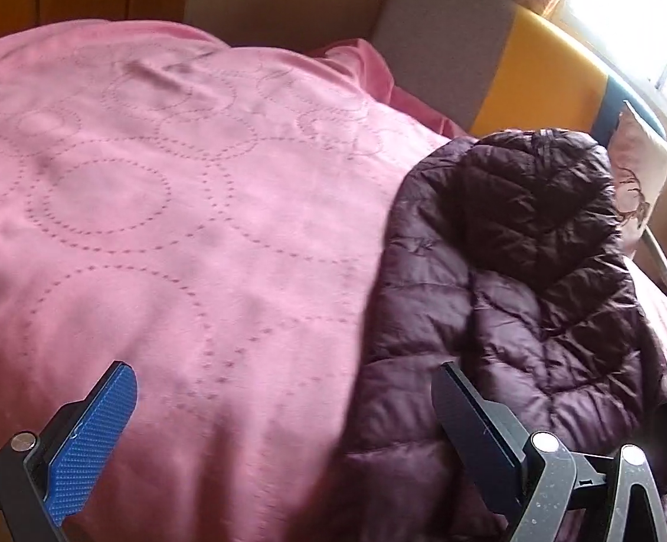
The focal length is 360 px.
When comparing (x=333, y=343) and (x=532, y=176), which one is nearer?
(x=333, y=343)

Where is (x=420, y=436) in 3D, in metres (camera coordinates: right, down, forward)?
(0.046, 0.084, 0.170)

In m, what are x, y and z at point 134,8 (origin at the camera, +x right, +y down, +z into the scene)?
(-0.684, -0.967, 0.921)

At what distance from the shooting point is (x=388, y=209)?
1.079ft

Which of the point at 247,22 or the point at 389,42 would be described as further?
the point at 247,22

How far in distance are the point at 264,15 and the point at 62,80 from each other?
1.196m

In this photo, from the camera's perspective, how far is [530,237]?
0.287 meters

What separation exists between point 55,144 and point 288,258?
241 millimetres

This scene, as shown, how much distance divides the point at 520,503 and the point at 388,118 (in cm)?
49.4

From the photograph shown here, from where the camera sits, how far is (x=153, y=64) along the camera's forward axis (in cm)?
39.7

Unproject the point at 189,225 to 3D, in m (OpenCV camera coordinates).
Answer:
(-0.098, -0.032, 0.235)

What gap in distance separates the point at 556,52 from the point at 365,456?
125.7cm

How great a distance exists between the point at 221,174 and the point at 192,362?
174 millimetres

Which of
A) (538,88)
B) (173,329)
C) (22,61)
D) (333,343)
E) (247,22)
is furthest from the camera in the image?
(247,22)

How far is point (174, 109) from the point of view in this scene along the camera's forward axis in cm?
33.6

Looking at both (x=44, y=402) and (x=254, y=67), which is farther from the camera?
(x=254, y=67)

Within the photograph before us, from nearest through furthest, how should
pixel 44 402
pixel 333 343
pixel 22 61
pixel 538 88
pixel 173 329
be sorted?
pixel 44 402 < pixel 173 329 < pixel 333 343 < pixel 22 61 < pixel 538 88

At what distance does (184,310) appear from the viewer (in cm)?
18.8

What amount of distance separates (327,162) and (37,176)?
0.266 m

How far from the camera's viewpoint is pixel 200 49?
47.1 cm

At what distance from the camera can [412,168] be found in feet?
1.283

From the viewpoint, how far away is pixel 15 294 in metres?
0.148

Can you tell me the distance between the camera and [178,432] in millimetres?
145
